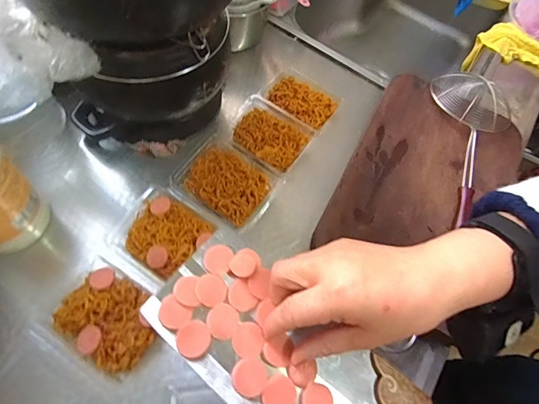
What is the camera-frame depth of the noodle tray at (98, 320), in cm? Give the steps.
Edges: (68, 293), (145, 355)
True size across the view: about 9.8 cm
Apparent size = sqrt((145 - 68)^2 + (355 - 293)^2) = 99 px
Focal length: about 380 px
Depth = focal length * true size / apparent size = 380 * 9.8 / 99 = 37.6 cm
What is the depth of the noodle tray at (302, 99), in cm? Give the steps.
Edges: (273, 82), (330, 118)
True size across the view: about 10.3 cm
Apparent size = sqrt((330 - 273)^2 + (118 - 82)^2) = 67 px
Depth = focal length * true size / apparent size = 380 * 10.3 / 67 = 58.4 cm
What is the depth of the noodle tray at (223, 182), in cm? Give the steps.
Edges: (190, 158), (263, 209)
True size across the view: about 11.2 cm
Apparent size = sqrt((263 - 190)^2 + (209 - 158)^2) = 89 px
Depth = focal length * true size / apparent size = 380 * 11.2 / 89 = 47.8 cm
